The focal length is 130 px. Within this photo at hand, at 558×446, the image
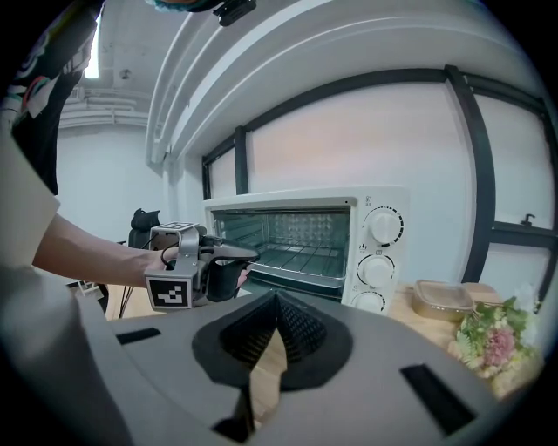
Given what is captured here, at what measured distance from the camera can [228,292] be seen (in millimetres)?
173

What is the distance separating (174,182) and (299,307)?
103.22 inches

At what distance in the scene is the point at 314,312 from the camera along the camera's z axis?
2.77 inches

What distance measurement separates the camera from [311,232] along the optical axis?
0.445 m

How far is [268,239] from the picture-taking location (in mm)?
530

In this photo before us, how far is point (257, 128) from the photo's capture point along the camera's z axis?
1024 mm

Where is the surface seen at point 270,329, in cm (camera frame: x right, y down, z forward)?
(-0.6, 8.7, 9.3)

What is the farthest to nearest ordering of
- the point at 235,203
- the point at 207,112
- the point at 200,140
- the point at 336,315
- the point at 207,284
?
the point at 200,140 → the point at 207,112 → the point at 235,203 → the point at 207,284 → the point at 336,315

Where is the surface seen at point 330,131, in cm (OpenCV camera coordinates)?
(32.7, -58.9, 67.8)

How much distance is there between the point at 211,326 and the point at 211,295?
0.131 meters

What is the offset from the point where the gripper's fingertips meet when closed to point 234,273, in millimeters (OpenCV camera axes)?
(-62, 23, 92)

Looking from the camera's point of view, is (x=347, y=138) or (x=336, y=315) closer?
(x=336, y=315)

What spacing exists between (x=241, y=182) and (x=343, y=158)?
0.855 metres

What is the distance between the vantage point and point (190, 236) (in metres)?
0.168

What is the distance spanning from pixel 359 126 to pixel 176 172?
8.165ft

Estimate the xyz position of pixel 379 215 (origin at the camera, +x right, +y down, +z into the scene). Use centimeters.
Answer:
(12.4, -1.3, 13.7)

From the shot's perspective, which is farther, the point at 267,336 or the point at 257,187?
the point at 257,187

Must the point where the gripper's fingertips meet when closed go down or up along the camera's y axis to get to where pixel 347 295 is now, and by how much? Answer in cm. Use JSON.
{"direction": "down", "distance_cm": 5.7}

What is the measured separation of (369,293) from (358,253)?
0.066m

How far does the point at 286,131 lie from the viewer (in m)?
0.869

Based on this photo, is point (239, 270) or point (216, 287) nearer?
point (216, 287)

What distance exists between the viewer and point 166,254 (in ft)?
0.484

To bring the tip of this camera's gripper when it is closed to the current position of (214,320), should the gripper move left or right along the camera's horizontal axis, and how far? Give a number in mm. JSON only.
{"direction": "left", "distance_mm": 28}

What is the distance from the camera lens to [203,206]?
1.013ft

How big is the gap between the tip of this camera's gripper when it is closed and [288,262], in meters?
0.284

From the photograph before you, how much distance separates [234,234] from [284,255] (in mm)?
179

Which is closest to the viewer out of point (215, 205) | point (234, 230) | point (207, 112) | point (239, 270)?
point (239, 270)
